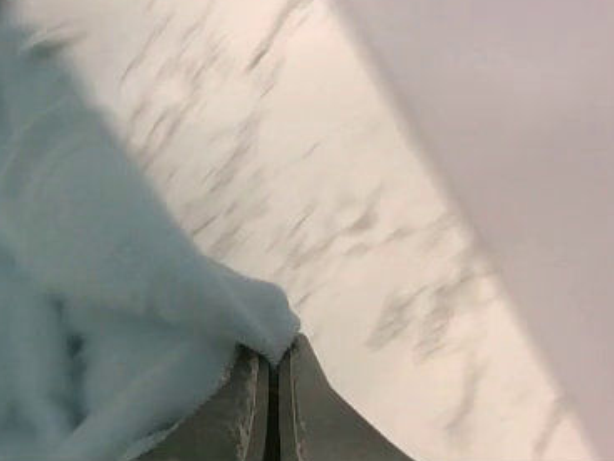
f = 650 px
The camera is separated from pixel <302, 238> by 50 cm.
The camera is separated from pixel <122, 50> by 45 cm.
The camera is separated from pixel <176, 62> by 47 cm.
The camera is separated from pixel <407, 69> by 52 cm.
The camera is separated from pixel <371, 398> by 51 cm.
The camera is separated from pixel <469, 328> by 56 cm.
